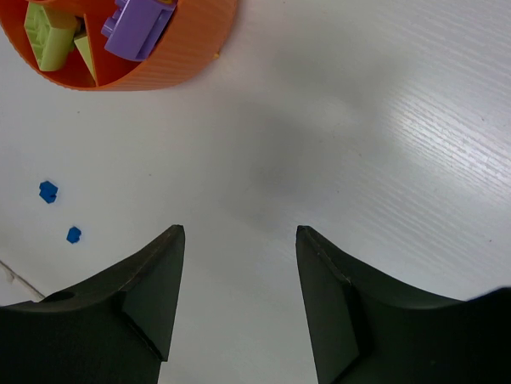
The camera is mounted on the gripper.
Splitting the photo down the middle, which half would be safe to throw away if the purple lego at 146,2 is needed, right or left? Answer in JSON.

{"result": "right"}

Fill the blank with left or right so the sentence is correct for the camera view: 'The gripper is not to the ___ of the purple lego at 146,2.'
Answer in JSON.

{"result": "left"}

